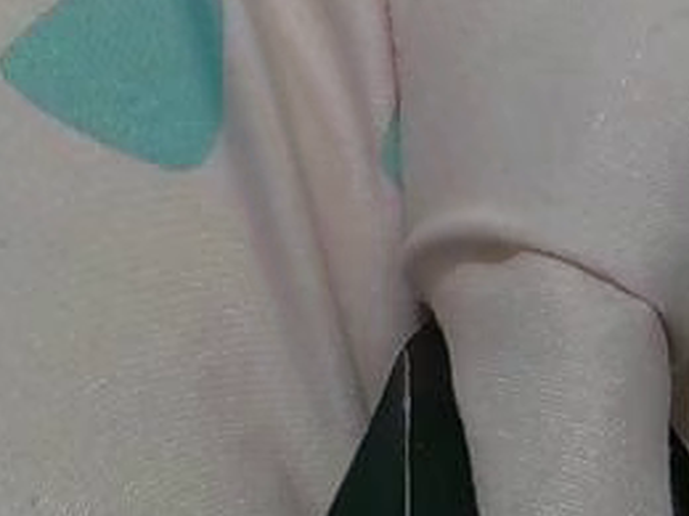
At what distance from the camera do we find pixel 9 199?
0.340ft

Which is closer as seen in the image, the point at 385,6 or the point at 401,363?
the point at 401,363

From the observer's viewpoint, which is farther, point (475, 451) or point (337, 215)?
point (337, 215)

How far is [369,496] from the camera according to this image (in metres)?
0.077

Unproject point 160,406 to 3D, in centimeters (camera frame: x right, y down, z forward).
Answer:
(-1.6, 1.3, 9.7)

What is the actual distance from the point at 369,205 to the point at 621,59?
0.111 feet

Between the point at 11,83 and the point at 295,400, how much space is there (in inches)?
1.73

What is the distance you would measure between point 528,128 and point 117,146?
45 millimetres

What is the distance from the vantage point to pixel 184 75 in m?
0.115

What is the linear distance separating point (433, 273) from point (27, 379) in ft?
0.120

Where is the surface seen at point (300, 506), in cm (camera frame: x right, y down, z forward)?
(-0.4, 2.2, 9.6)

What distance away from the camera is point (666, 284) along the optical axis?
7.6cm

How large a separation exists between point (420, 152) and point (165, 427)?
0.033m

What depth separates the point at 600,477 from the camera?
0.232ft

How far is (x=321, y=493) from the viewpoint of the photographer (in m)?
0.097

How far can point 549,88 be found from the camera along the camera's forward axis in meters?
0.086

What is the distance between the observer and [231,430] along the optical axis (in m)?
0.097

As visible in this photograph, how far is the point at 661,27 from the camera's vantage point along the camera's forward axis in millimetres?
82

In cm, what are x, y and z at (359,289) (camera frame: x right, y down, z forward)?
(0.2, 0.3, 10.6)
